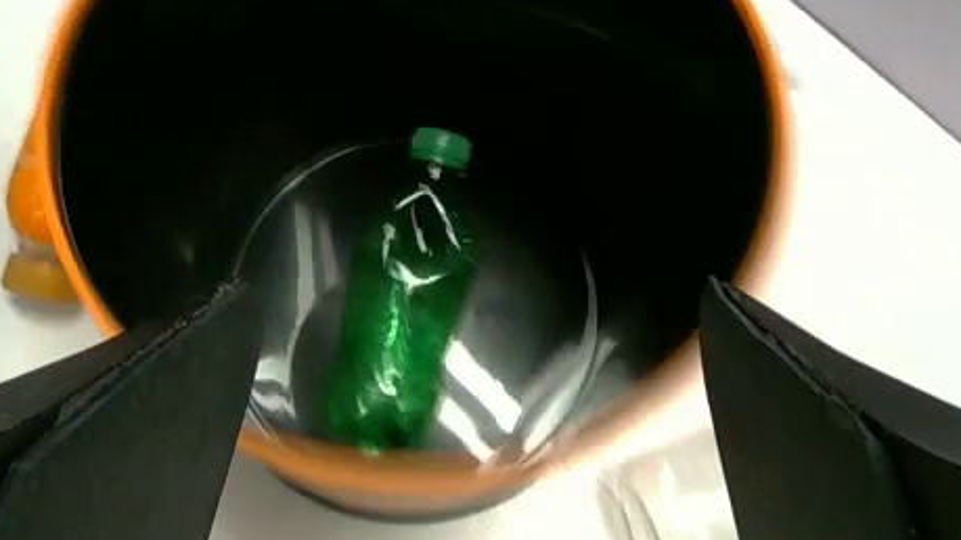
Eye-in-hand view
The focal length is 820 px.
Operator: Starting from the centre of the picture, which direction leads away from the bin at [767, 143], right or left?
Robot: Left.
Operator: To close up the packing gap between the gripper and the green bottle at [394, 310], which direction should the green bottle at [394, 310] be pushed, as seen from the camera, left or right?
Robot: Right.
